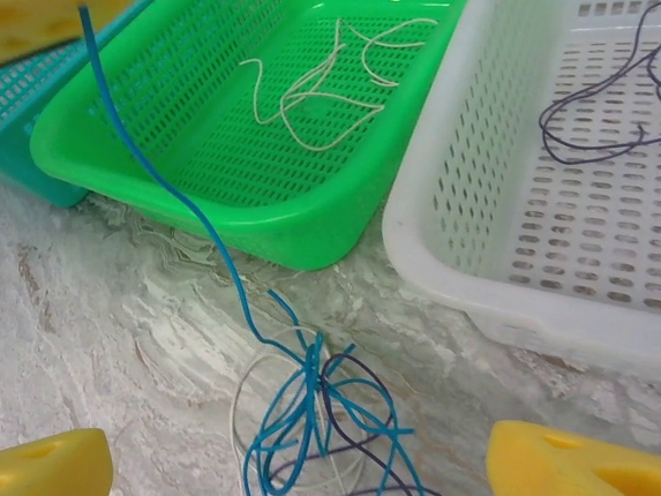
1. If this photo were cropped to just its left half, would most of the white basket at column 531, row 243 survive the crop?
no
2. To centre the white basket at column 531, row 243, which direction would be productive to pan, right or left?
right
